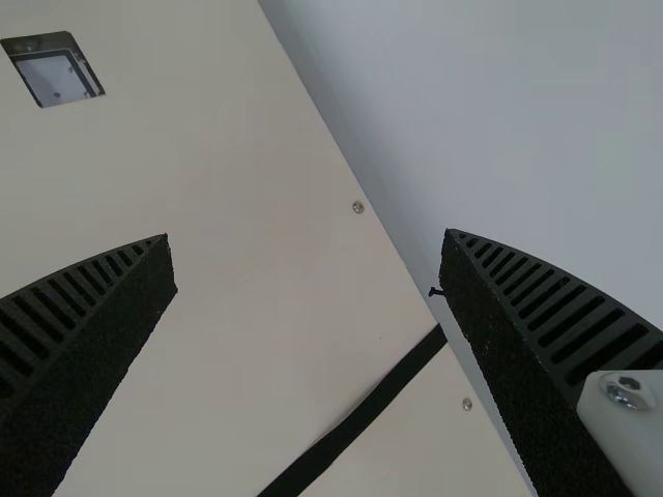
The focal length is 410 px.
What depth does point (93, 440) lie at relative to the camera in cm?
28.5

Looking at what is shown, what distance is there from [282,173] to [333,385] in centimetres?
21.5

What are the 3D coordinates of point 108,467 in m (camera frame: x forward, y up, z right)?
(0.285, -0.156, -0.159)

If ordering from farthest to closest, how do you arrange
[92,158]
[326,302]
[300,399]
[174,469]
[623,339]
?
[326,302], [300,399], [92,158], [174,469], [623,339]

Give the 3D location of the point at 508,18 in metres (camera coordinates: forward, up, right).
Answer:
(0.327, 0.187, 0.143)

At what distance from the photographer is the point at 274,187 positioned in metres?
0.407

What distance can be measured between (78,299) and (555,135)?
370 mm

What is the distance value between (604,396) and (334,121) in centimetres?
47.9

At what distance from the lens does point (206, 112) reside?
15.37 inches

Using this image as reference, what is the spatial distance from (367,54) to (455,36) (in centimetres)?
10.2

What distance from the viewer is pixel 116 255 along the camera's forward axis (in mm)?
102

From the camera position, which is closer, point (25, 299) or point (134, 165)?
point (25, 299)

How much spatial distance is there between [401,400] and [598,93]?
1.066 ft

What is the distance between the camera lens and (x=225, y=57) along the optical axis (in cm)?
41.6

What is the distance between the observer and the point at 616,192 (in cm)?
32.9

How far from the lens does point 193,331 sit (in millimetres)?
336

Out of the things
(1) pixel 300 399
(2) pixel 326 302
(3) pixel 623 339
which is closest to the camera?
(3) pixel 623 339

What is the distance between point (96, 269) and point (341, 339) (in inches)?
12.77

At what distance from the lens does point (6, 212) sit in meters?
0.293

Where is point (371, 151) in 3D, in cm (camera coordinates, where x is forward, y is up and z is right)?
(48.5, 11.5, 4.6)

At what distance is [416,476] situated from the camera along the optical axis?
1.334ft

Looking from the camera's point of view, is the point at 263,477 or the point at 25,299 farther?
the point at 263,477

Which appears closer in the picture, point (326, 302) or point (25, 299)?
point (25, 299)
